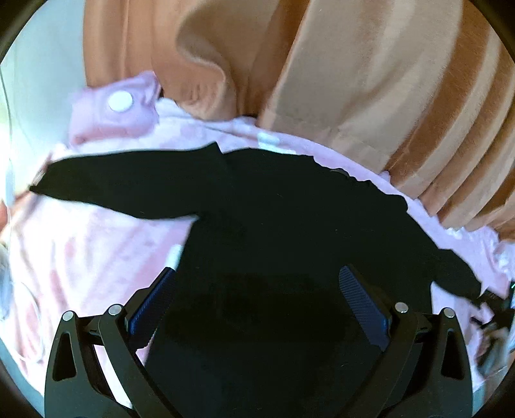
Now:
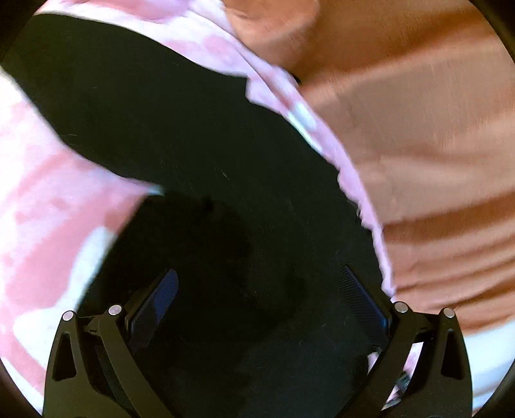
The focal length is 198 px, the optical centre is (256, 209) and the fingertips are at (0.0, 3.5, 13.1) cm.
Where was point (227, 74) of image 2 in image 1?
[202, 147]
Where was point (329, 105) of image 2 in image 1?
[274, 121]
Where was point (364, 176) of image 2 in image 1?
[337, 147]
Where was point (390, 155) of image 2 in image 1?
[341, 120]
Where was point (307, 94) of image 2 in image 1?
[261, 123]
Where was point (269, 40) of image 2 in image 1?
[215, 108]
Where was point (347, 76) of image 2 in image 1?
[272, 95]
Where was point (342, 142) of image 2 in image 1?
[304, 136]
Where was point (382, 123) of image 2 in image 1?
[314, 106]
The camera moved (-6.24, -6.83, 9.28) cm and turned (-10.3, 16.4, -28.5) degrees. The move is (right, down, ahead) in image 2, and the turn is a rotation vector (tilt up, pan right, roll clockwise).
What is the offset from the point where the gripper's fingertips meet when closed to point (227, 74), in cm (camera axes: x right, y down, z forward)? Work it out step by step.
In image 1: (202, 147)
Lens distortion: too large to triangulate
Estimated depth ≈ 16.8 cm
Right of the camera ≈ -3.1 cm
Down from the camera ≈ -14.1 cm
Offset = (right, down, depth) - fingertips = (-3.1, -14.1, 16.8) - (0.0, 3.5, 13.1) = (-3.1, -17.6, 3.7) cm
Between the fingers? no
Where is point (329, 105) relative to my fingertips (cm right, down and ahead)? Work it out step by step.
In image 1: (274, 121)
Lens distortion: too large to triangulate
Estimated depth ≈ 22.9 cm
Right of the camera ≈ 9.9 cm
Down from the camera ≈ -14.2 cm
Offset = (right, down, depth) - fingertips = (9.9, -14.2, 22.9) - (0.0, 3.5, 13.1) = (9.9, -17.7, 9.8) cm
Between the fingers? no
